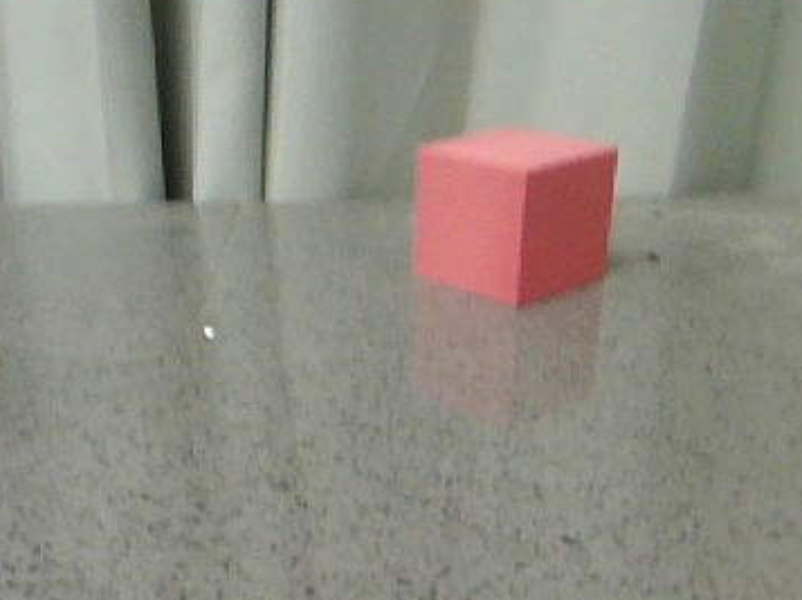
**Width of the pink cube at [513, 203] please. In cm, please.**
About 8.3 centimeters

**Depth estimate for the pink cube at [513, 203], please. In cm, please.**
About 44.6 centimeters

